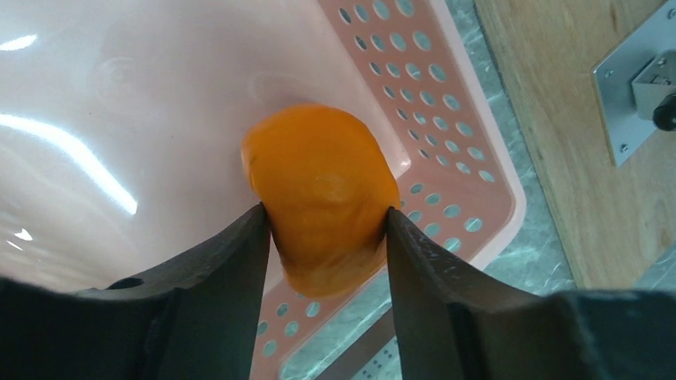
Measure how far the pink basket seen at (179, 45) is from the gripper's fingertips.
Answer: about 10.3 centimeters
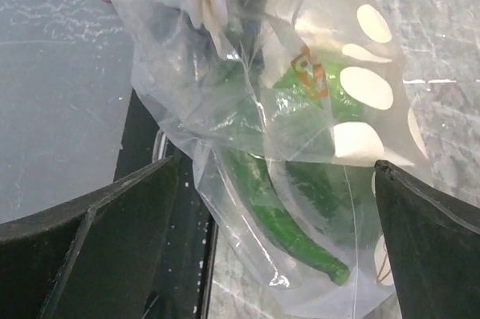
Measure how far the bag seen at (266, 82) is from the gripper's fingertips.
Answer: about 3.8 centimeters
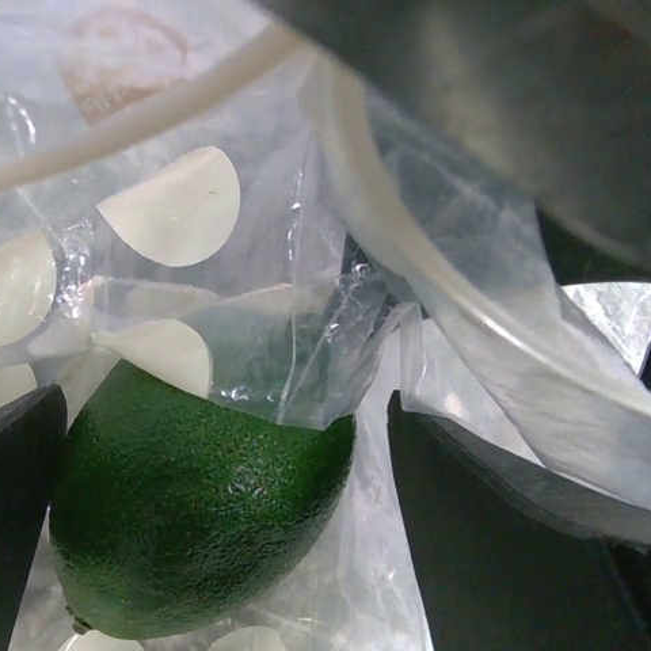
Measure how far the green food is from the gripper's fingertips.
Answer: about 3.6 centimeters
